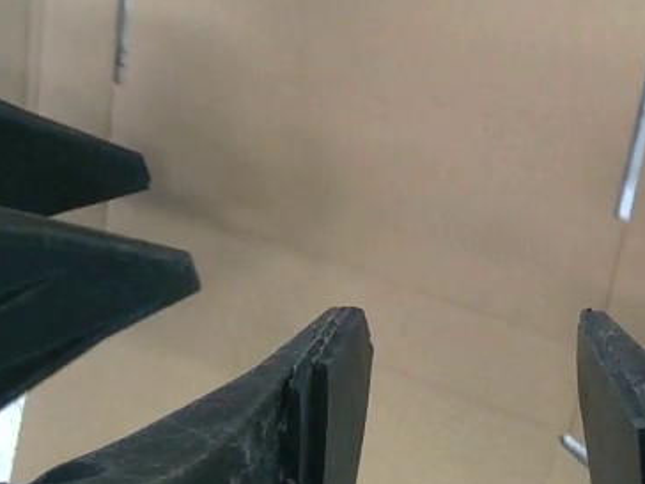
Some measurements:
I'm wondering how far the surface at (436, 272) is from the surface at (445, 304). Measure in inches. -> 0.4 in
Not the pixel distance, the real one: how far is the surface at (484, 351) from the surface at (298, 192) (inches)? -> 3.3 in
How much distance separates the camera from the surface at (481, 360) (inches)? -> 9.5 in
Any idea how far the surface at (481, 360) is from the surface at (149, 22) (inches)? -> 6.8 in
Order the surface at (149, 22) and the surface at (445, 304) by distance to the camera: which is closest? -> The surface at (445, 304)
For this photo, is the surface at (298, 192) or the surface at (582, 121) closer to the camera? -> The surface at (582, 121)
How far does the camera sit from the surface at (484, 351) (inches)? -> 9.4 in
